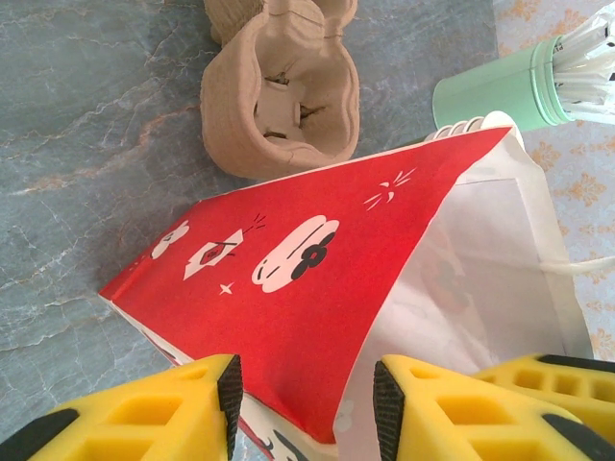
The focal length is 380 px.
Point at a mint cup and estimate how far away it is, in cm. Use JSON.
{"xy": [515, 85], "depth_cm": 45.9}
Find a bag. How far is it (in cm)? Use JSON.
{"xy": [276, 274], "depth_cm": 14.4}
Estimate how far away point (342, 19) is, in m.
0.292
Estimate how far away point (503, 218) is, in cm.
14.8
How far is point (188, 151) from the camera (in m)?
0.325
